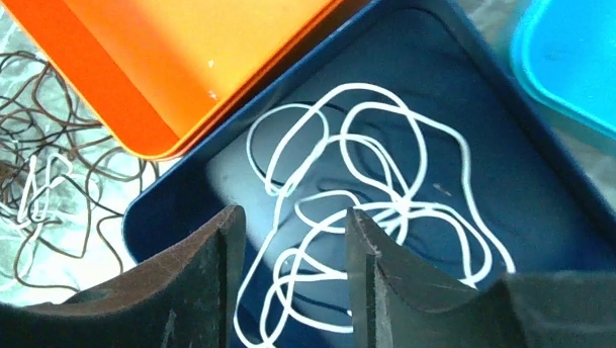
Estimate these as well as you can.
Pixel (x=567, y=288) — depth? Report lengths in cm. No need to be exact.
3
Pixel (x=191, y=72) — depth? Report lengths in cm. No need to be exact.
25
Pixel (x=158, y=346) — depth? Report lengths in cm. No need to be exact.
7
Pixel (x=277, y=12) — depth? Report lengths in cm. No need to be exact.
23
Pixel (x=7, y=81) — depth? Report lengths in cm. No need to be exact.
28
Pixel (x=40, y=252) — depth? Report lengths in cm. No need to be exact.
29
